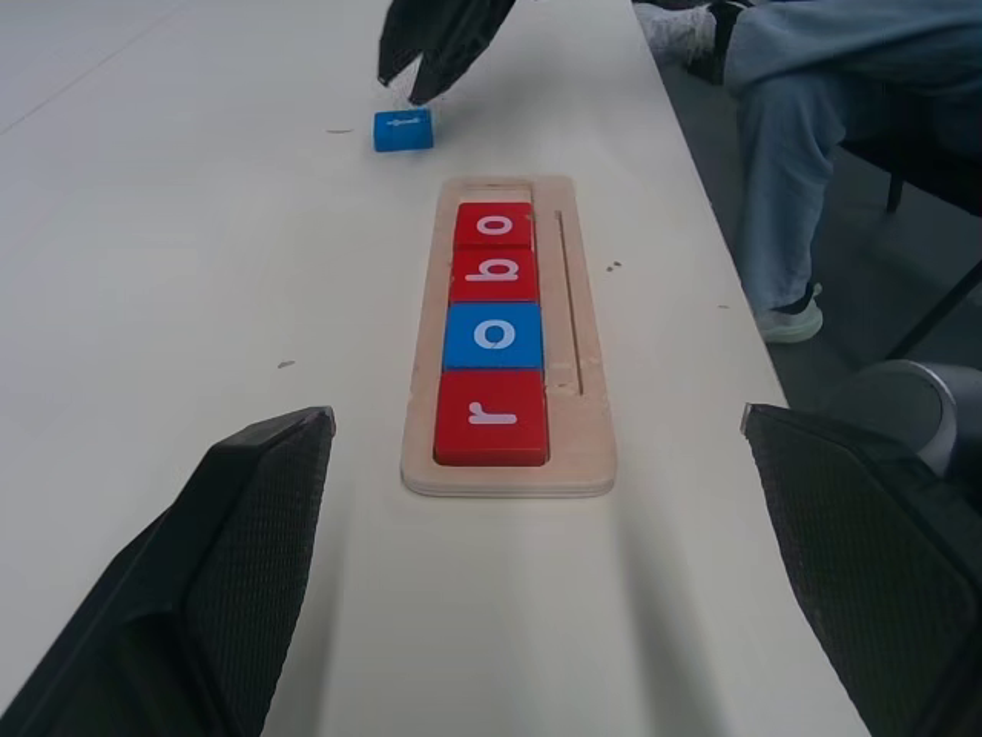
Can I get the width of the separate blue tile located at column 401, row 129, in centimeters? That'd be about 3.2 centimeters.
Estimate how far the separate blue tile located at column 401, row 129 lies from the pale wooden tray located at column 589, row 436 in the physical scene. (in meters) I'd say 0.212 meters.
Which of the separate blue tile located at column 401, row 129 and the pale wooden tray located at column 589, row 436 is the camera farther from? The separate blue tile is the farther one.
